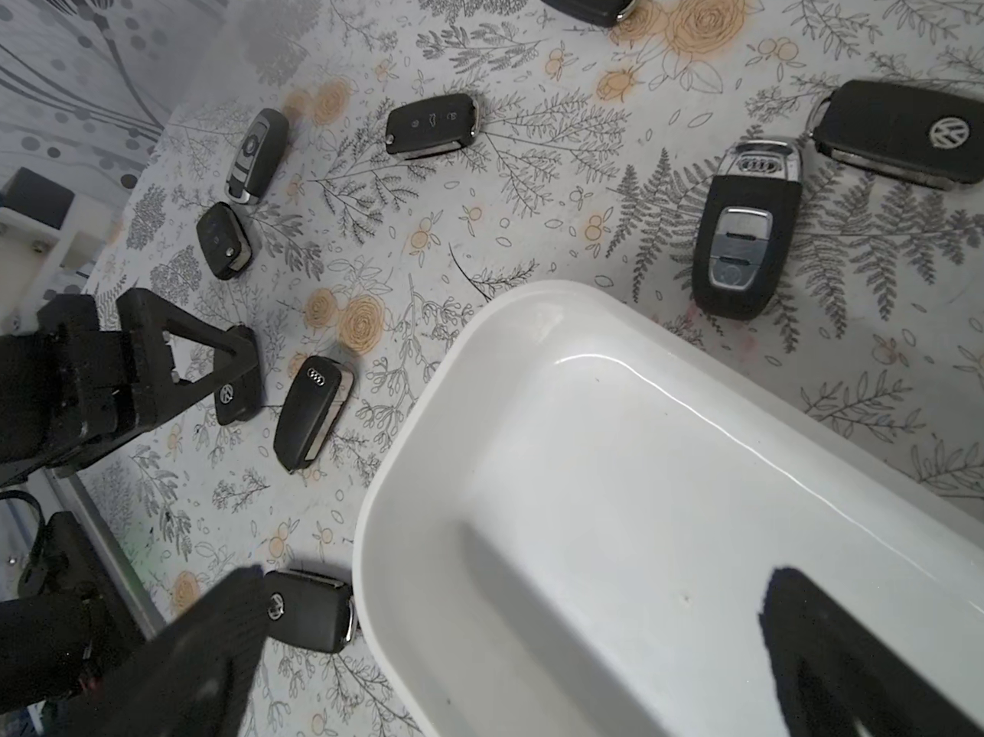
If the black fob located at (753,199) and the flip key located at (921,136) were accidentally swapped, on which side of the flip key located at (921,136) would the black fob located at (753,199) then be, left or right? right
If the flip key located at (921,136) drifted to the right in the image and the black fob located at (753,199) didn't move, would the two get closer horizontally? no
